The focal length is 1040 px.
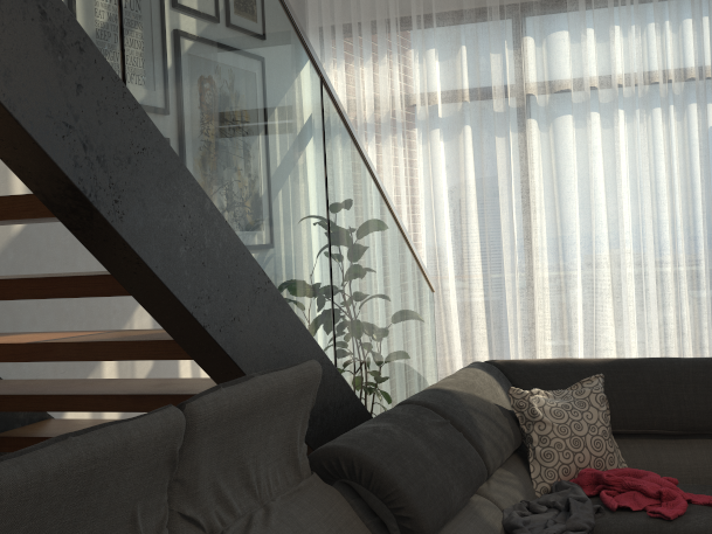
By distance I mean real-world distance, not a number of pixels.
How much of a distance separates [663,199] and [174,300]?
3.65 metres

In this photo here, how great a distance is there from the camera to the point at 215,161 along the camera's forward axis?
96.9 inches

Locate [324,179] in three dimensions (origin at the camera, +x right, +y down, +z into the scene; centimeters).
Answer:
(-9, -26, 309)

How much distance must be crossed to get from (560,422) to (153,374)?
174 cm

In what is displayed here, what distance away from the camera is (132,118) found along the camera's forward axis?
6.76 ft

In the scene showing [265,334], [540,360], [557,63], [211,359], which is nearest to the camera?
[211,359]

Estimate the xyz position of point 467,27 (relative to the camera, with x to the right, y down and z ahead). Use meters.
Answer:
(0.59, -1.27, 5.43)

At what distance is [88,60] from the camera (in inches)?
75.8

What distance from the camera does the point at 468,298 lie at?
5616 mm

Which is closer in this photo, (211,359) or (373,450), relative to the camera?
(211,359)

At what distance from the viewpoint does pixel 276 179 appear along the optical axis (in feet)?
9.10

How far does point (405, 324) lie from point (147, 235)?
1.77m

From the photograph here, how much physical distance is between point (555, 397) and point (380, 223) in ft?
2.84

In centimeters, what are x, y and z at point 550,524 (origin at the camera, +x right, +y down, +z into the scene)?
(55, 73, 296)

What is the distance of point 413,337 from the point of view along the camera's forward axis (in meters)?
3.83

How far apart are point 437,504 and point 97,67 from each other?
135 cm

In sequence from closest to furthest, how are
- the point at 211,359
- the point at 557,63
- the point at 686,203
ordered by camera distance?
the point at 211,359
the point at 686,203
the point at 557,63

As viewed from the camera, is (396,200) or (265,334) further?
(396,200)

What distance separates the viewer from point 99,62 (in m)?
1.96

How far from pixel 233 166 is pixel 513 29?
3.19 meters

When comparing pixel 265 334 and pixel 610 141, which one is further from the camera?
pixel 610 141

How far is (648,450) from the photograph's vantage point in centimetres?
359

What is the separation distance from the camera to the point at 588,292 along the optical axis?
5295 mm
